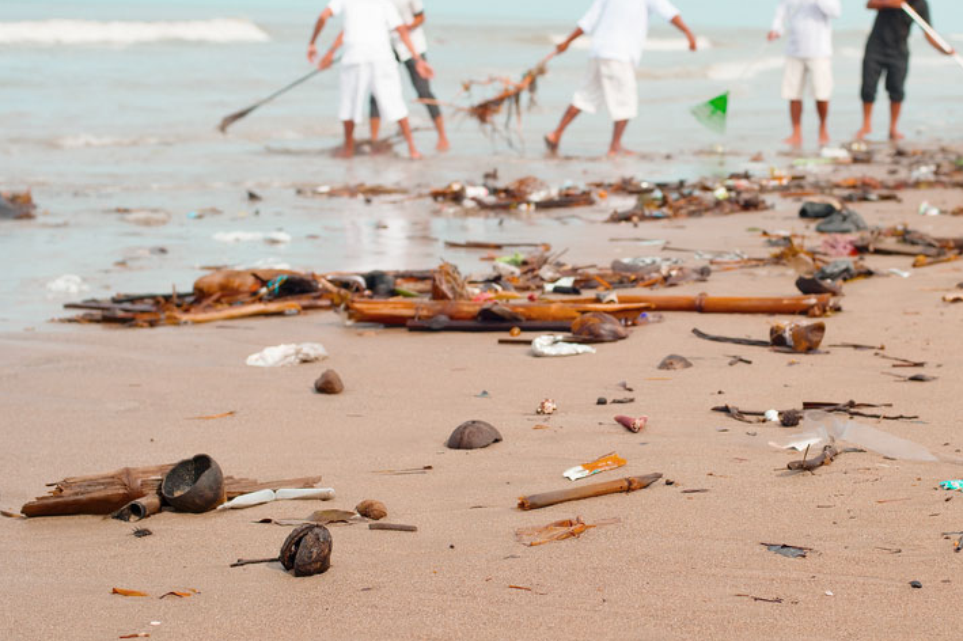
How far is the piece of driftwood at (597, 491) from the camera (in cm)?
277.7
